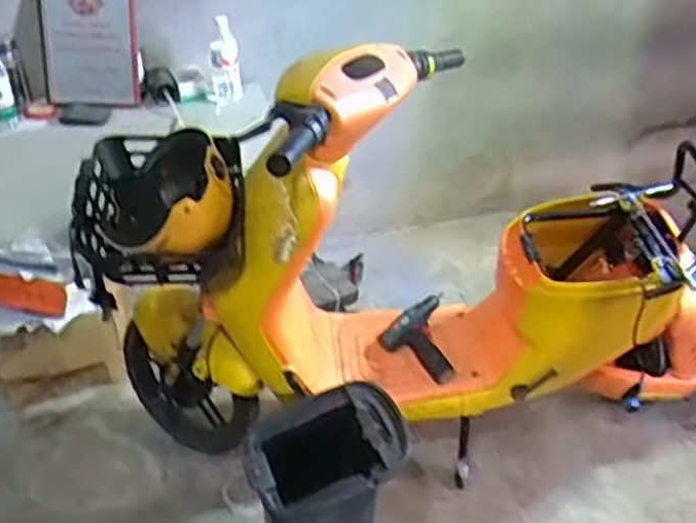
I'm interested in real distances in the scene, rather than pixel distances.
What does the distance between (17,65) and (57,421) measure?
92.8 cm

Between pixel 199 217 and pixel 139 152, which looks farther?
pixel 139 152

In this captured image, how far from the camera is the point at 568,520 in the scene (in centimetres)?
177.3

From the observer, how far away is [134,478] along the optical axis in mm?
1786

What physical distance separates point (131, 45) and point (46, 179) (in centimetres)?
41.8

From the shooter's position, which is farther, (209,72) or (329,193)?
(209,72)

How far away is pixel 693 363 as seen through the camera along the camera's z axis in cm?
184.1

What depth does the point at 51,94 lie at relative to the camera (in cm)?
207.2

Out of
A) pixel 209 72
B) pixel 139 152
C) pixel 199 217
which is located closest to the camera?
pixel 199 217

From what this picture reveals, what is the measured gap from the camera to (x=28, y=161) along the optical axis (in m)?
2.05

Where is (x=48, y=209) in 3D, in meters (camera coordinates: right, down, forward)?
(-0.798, -0.139, 2.100)

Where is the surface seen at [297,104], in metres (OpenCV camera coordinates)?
(-0.075, -0.235, 1.167)

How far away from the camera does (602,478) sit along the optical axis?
1.86m

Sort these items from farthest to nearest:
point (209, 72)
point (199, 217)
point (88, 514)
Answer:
point (209, 72)
point (88, 514)
point (199, 217)

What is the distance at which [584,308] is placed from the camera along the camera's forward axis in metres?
1.60

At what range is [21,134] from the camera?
79.60 inches

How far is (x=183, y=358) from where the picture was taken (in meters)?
1.69

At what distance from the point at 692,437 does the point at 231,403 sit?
116.4cm

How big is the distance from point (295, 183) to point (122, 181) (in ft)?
1.25

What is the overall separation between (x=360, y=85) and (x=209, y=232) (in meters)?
0.35

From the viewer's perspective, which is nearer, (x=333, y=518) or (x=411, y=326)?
(x=333, y=518)

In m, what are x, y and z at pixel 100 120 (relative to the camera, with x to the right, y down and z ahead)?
(-0.658, -0.373, 2.087)

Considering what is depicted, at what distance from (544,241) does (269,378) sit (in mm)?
695
